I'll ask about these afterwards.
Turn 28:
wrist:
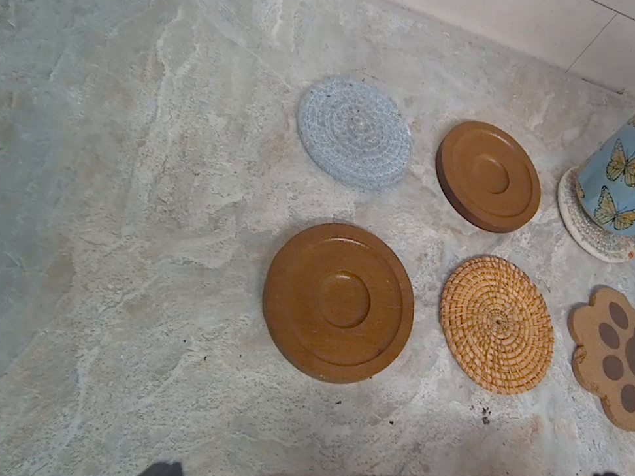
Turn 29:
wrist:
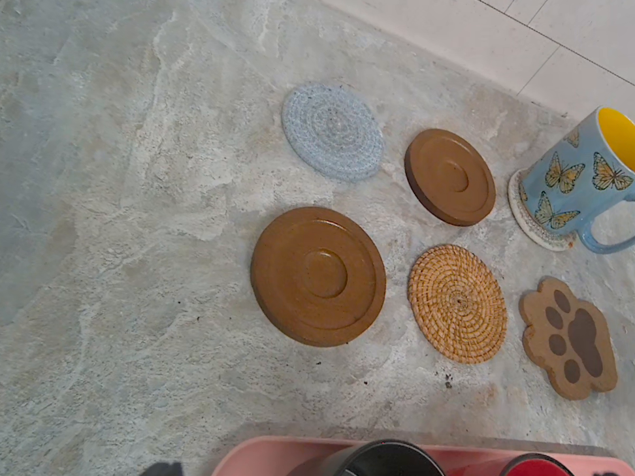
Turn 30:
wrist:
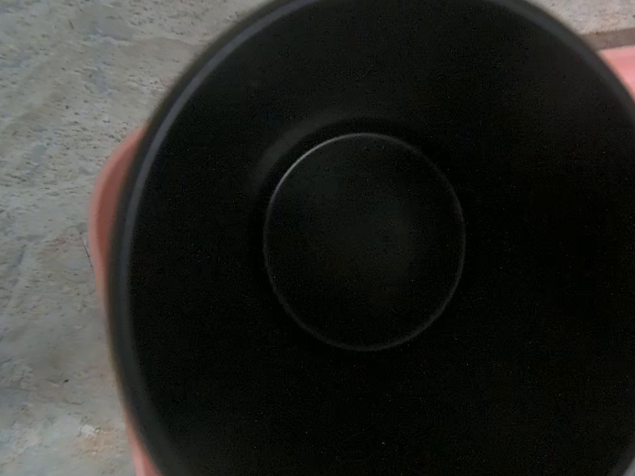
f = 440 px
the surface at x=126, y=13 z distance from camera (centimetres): 15.7
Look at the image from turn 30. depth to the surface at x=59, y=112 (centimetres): 16.0
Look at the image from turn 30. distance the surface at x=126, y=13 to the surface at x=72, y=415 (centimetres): 12.8
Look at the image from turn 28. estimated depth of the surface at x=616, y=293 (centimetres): 38.4
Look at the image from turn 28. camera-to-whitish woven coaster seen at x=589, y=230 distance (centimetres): 40.4
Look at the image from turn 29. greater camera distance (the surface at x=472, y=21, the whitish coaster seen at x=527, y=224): surface at x=472, y=21
